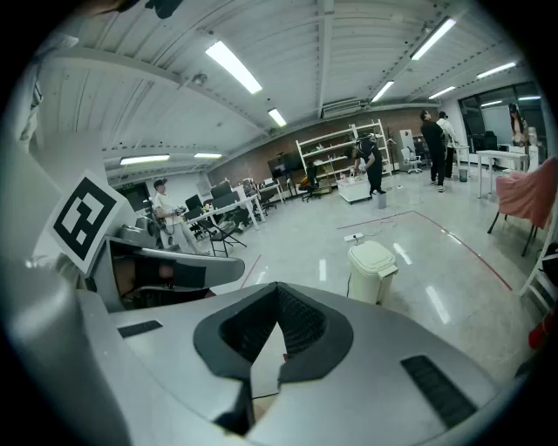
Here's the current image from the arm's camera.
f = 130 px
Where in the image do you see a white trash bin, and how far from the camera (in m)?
[371, 277], 0.57 metres
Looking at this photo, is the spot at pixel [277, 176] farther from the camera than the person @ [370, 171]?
yes
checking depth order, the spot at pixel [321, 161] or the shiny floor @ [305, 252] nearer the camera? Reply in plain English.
the shiny floor @ [305, 252]
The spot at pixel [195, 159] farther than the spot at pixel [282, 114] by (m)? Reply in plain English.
Depth difference is 0.78 metres.
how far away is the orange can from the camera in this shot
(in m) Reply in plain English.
I can't see the orange can here.
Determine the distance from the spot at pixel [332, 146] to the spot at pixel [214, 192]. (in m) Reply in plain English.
Just about 3.83 metres.
